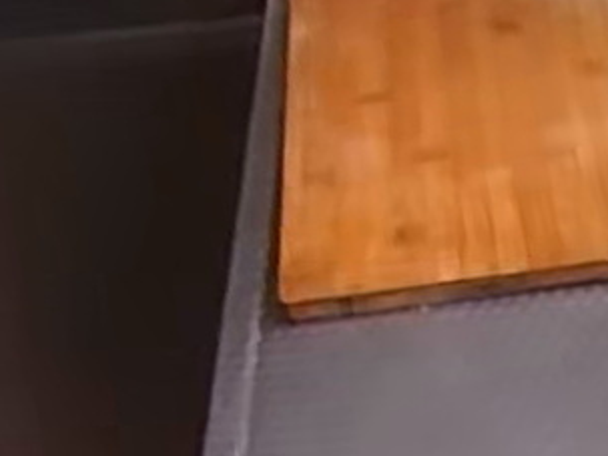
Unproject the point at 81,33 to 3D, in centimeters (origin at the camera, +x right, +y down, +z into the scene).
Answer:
(-19.4, -17.1, 131.8)

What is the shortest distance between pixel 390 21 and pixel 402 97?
7.6 cm

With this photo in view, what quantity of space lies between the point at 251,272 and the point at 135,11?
0.464m

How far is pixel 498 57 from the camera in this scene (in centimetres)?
99.5

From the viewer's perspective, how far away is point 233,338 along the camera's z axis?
0.863m

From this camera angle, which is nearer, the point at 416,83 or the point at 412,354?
the point at 412,354

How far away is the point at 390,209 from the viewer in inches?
35.51

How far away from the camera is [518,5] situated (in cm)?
103.9

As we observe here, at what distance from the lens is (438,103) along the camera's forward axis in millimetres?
967

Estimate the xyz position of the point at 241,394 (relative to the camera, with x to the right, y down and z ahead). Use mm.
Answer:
(-35, 96, 841)

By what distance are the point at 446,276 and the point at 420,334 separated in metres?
0.037

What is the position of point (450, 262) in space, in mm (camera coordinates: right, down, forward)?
(86, 20, 857)

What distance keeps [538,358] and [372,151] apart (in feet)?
0.658

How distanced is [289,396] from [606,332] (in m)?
0.186

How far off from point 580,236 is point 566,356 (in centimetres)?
7.2

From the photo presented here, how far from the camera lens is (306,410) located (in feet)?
2.688

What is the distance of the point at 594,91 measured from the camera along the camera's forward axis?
3.105 feet

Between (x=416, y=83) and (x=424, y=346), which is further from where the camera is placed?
(x=416, y=83)

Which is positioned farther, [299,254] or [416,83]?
[416,83]

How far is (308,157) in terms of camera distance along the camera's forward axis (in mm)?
957

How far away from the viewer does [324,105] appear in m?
1.012
